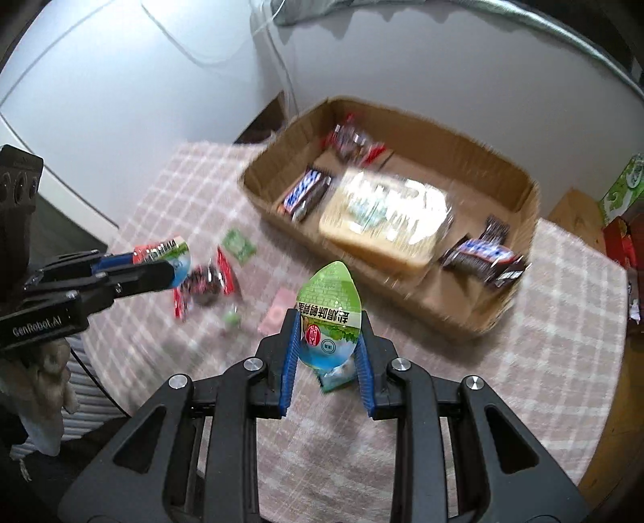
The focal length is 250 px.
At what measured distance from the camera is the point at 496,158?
18.6cm

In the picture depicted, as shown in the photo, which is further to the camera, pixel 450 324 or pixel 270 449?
pixel 270 449

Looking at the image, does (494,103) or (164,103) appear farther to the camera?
(494,103)

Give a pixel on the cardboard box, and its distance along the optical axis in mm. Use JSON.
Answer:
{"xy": [519, 193], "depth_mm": 188}

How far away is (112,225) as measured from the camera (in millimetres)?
351

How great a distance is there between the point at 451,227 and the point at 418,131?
0.360ft

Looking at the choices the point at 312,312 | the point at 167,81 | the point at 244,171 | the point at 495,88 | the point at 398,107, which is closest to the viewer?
the point at 312,312

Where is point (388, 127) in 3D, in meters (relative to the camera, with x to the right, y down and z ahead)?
(0.076, -0.147, 0.254)

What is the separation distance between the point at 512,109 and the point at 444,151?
45.2 centimetres

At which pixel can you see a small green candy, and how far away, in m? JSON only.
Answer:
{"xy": [232, 318], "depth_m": 0.236}

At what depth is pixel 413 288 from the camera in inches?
7.72

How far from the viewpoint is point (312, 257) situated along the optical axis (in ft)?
0.815

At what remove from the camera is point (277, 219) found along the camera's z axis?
0.708ft

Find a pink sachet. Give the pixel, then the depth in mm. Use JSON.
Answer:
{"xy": [277, 312], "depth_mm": 227}

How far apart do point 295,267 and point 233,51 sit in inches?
23.55

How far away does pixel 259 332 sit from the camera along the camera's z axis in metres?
0.225

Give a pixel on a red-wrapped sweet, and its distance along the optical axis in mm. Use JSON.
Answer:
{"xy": [354, 140], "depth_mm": 252}

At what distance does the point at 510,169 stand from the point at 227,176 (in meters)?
0.357

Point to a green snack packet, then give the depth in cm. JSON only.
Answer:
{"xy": [329, 312], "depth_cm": 10.8}

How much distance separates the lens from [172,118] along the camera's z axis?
1.302ft

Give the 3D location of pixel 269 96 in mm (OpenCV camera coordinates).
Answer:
(-164, -485, 638)

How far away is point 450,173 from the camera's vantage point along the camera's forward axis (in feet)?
0.791

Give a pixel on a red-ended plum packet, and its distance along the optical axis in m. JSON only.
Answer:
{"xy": [207, 284], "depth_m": 0.232}
